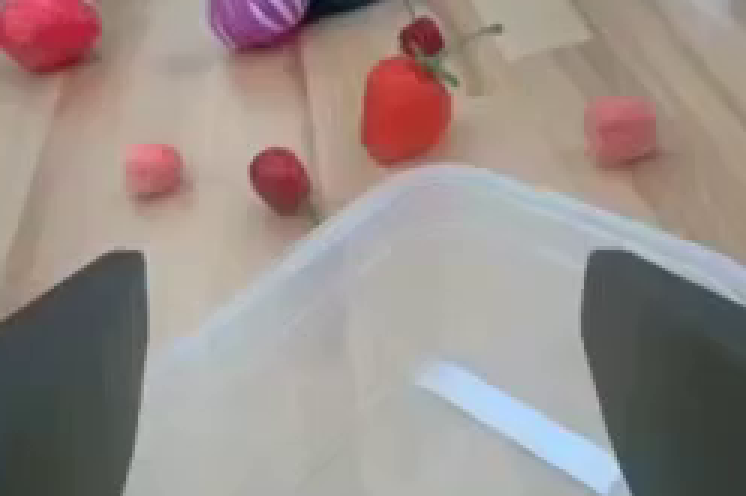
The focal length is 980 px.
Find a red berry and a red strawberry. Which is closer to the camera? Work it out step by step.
Red berry: pixel (419, 34), depth: about 48.3 cm
Red strawberry: pixel (404, 94), depth: about 39.8 cm
Comparison: 39.8 < 48.3
Answer: red strawberry
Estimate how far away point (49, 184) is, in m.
0.470
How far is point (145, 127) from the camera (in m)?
0.493
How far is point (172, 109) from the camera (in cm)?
50.1
